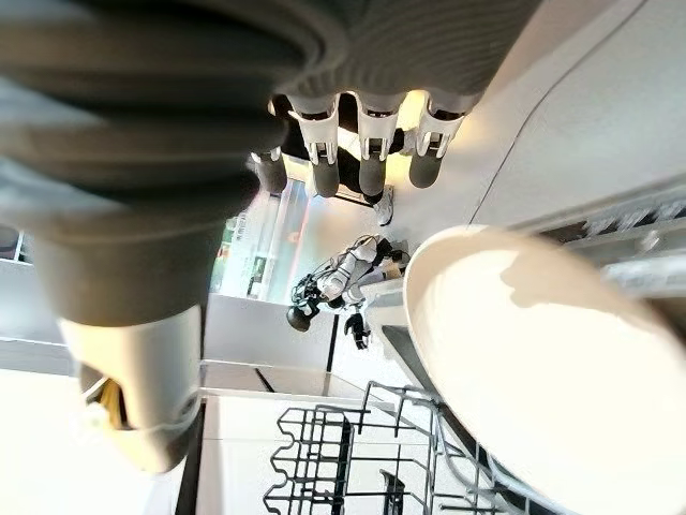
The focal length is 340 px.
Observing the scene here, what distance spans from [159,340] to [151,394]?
1.4 centimetres

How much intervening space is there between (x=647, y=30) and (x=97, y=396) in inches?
44.95

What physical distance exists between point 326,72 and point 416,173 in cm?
9.9

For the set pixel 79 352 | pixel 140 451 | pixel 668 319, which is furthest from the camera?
pixel 668 319

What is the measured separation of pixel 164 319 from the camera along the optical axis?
7.1cm

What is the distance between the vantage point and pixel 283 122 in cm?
7.5

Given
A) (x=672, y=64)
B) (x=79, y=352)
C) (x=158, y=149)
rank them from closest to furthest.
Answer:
(x=158, y=149) → (x=79, y=352) → (x=672, y=64)

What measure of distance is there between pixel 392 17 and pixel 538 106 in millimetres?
1159

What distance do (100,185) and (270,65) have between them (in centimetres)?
3.5

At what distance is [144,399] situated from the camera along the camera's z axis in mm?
77

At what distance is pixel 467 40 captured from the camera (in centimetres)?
7.3

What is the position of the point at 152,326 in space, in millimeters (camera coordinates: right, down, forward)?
(-36, 11, 71)

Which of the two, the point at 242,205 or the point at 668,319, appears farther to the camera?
the point at 668,319

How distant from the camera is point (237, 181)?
2.72 inches

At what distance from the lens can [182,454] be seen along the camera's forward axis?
0.12 m

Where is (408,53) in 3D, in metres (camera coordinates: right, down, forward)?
(0.019, -0.050, 0.077)

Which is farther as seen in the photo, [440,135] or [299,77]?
[440,135]

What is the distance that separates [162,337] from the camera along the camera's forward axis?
73 mm

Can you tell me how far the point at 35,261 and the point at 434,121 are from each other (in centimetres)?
11.8

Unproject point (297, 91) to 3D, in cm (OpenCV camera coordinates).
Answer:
(-0.7, -4.6, 8.5)

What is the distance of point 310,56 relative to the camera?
6.8cm

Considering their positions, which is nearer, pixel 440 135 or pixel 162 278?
pixel 162 278

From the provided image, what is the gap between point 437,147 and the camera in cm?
14.9
